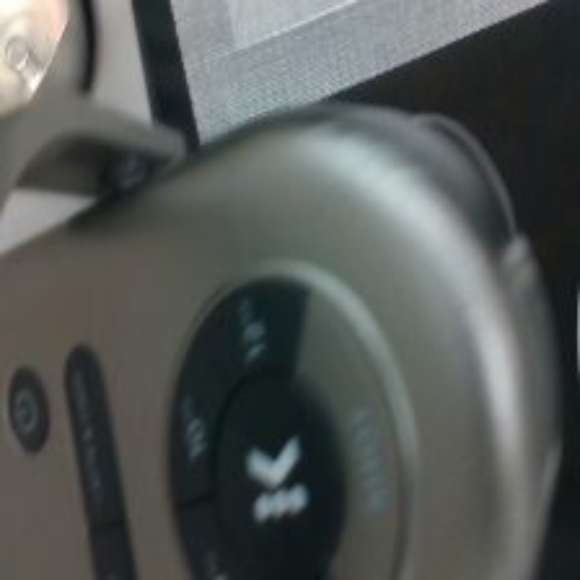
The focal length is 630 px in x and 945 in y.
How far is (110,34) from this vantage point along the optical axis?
35.0 cm

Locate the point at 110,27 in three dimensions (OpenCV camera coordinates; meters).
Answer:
(-0.103, -0.096, 0.350)

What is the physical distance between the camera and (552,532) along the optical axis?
0.516m

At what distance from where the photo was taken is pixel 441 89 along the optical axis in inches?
20.06

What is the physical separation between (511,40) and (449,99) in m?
0.061

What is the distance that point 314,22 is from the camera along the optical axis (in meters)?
0.500

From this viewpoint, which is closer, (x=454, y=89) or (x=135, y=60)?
(x=135, y=60)

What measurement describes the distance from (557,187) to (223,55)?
0.276m

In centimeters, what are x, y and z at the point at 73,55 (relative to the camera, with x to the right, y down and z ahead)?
(-11.7, -8.1, 33.3)

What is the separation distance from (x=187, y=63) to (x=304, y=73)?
0.090 metres

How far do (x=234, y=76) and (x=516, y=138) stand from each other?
0.228 meters

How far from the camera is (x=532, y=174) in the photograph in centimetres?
51.7

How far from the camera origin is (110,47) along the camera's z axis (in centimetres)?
35.0

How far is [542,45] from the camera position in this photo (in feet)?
1.702

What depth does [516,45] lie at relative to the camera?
0.516m

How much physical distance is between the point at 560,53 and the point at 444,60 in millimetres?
96

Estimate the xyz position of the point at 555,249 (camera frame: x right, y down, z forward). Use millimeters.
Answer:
(207, -22, 518)

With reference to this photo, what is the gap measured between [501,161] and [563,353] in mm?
115

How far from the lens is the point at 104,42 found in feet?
1.146

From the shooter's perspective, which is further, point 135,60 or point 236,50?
point 236,50

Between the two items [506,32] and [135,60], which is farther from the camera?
[506,32]
